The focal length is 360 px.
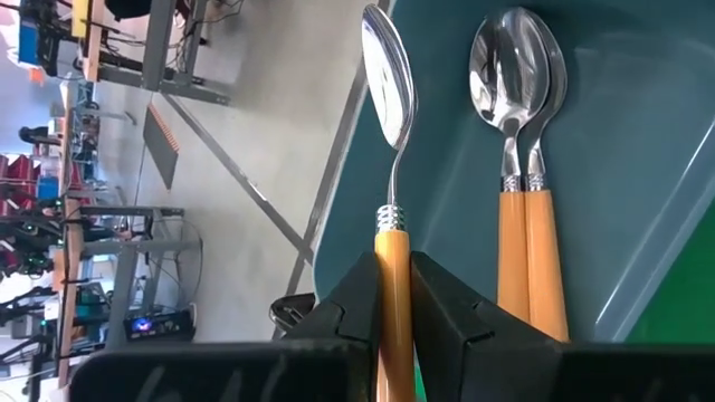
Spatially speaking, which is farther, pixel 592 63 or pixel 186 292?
pixel 186 292

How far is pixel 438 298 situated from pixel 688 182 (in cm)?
14.6

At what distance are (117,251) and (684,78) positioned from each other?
297.8 cm

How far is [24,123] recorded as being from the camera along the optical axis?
426.3 cm

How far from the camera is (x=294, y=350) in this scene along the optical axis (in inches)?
1.36

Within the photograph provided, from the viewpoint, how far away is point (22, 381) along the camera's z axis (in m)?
2.84

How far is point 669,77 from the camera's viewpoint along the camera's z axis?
0.515 feet

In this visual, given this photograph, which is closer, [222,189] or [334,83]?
[334,83]

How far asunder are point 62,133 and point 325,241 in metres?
5.51

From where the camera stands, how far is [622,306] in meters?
0.17

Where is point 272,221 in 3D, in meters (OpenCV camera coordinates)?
(-0.501, 0.098, 2.045)

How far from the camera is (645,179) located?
162 millimetres

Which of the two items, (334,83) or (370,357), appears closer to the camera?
(370,357)

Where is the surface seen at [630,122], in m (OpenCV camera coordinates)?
(0.126, -0.038, 0.167)

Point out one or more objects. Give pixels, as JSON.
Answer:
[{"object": "spoon", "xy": [391, 98]}]

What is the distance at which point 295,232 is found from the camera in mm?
1870

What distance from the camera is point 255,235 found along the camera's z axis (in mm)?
2187

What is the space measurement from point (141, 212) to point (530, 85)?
3444 millimetres
